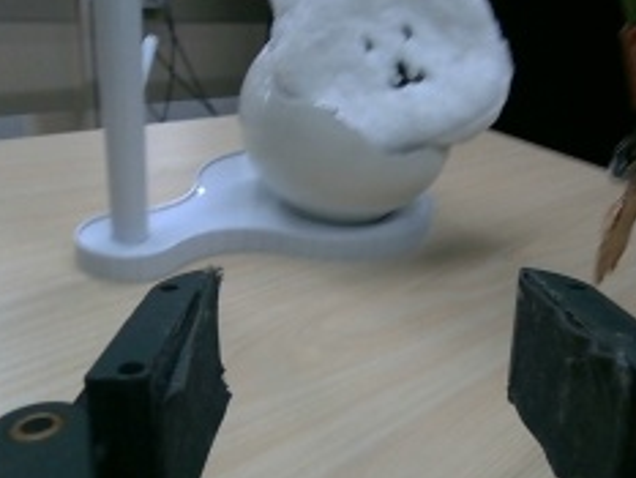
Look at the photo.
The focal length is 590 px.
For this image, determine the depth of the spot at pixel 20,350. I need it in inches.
roughly 10 in

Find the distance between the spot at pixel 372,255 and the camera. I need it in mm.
roughly 363 mm

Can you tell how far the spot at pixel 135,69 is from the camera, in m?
roughly 0.29 m

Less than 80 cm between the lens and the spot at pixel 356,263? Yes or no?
yes

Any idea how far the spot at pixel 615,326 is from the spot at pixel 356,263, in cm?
roughly 28 cm

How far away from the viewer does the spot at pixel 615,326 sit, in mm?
roughly 79 mm

